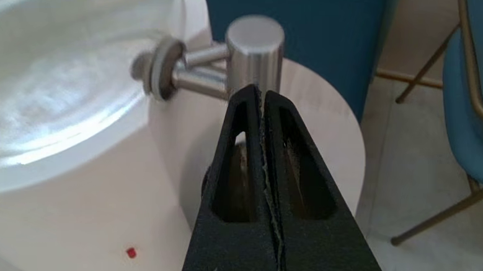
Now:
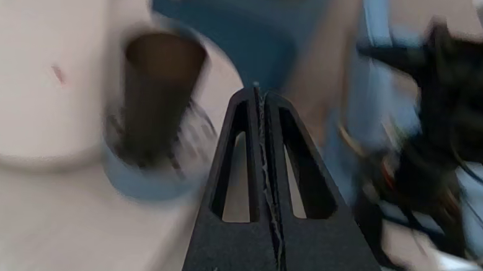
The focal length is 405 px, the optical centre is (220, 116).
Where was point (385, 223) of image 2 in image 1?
out of view
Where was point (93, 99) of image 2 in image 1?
[182, 244]
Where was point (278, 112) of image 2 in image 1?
on the gripper
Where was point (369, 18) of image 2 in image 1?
out of view
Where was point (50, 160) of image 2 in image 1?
out of view
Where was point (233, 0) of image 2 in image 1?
out of view
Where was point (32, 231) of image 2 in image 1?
out of view
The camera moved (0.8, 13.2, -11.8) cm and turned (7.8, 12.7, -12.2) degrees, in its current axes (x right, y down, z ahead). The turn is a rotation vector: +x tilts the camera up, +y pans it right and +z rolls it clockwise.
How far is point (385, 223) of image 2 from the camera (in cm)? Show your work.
Same point in image 1: out of view, so can't triangulate
Estimated depth ≈ 55.1 cm
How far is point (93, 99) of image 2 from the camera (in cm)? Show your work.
Same point in image 1: (182, 244)
Lens distortion: small
With the camera's turn undone = (182, 244) rotated by (-7.8, -12.7, 12.2) degrees = (47, 294)
Shift in y = 294 − 99 = 195 px
Pixels from centre = 294 − 116 = 178 px
Depth = (focal length × move down − pixels from centre × move ahead) ÷ shift = (405 × 13.2 − 178 × (-11.8)) ÷ 195 = (5346 − (-2100.4)) ÷ 195 = 7446.4 ÷ 195 = 38.2 cm
